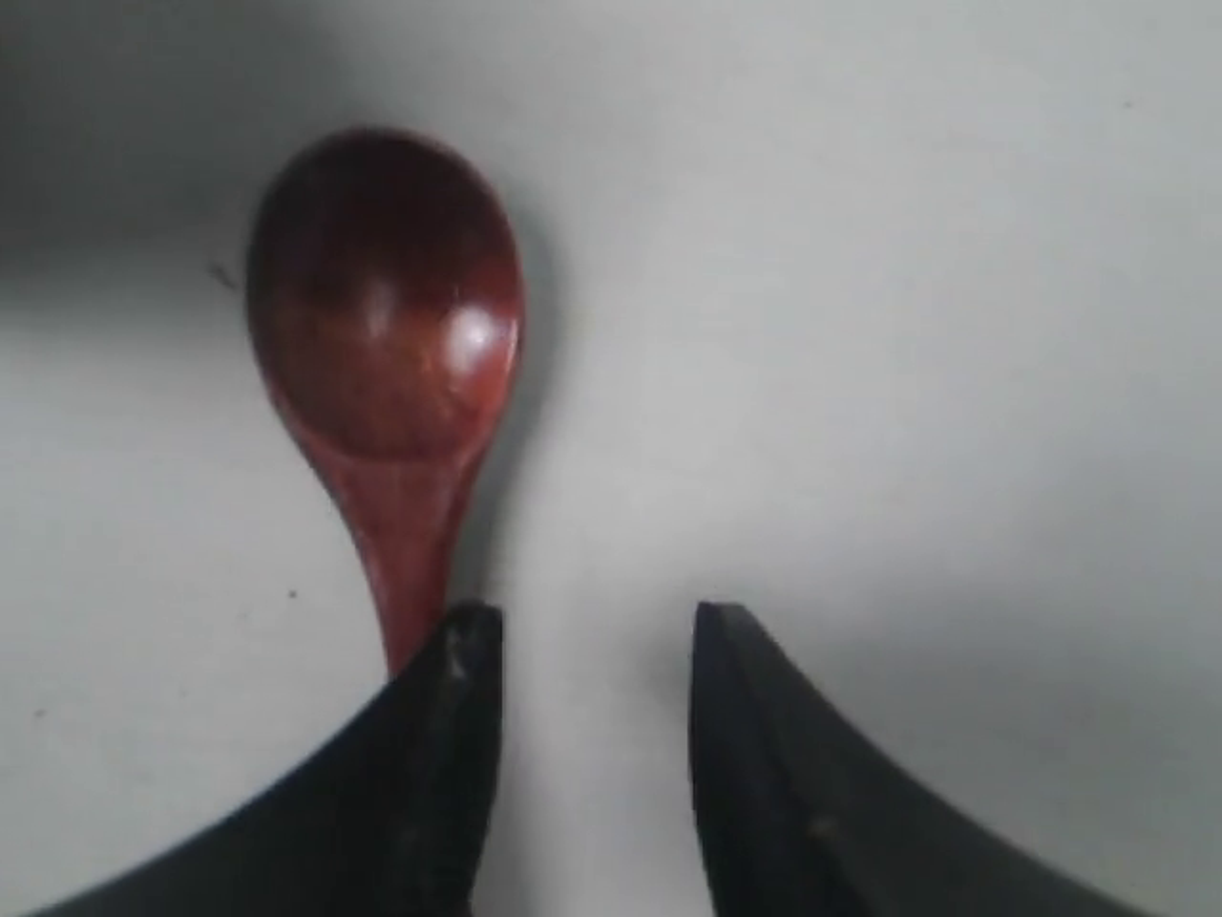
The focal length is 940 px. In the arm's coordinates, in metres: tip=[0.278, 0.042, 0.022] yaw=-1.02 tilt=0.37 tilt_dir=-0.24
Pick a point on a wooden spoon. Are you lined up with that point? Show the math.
Wooden spoon: at (384, 277)
Spot straight below the gripper: (535, 580)
Offset right in the image ≈ -0.026 m
Offset up in the image ≈ 0.050 m
Image right, in the arm's axes = (cos(yaw), sin(yaw)) = (cos(-1.02), sin(-1.02)) = (0.523, -0.852)
Image up, in the arm's axes = (-sin(yaw), cos(yaw)) = (0.852, 0.523)
Move = offset right × image right + offset up × image up = -0.026 × (0.523, -0.852) + 0.050 × (0.852, 0.523) = (0.029, 0.048) m
Target = tip + move = (0.278, 0.042) + (0.029, 0.048) = (0.307, 0.090) m
Length of the move = √(0.029² + 0.048²) = 0.056 m
Lined up (within 0.02 m)? 0.056 ≥ 0.02, so no
